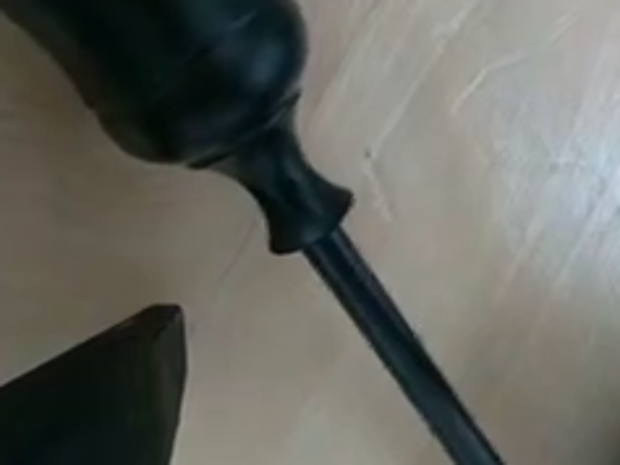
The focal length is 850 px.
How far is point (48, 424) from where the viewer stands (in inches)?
2.87

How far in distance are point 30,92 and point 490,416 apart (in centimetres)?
9.3

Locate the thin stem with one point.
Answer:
[393, 359]

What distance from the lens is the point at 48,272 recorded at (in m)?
0.11

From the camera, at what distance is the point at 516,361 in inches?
5.84

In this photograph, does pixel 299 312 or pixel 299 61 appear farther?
pixel 299 312

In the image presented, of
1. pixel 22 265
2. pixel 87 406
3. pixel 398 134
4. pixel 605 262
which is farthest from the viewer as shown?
pixel 605 262

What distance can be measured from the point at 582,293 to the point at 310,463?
5.8 cm

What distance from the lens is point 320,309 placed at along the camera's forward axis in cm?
12.8

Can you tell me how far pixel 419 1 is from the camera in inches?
4.84

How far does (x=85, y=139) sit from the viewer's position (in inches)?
4.18

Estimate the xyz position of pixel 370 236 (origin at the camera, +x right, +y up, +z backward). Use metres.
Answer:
(0.009, 0.000, -0.129)

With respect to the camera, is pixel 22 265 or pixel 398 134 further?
pixel 398 134

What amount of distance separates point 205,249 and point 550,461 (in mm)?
82

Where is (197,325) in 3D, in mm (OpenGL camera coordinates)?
(-15, -13, -119)

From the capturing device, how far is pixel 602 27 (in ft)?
0.46

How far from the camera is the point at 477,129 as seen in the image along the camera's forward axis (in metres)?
0.13

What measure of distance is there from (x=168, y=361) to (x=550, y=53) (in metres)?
0.08
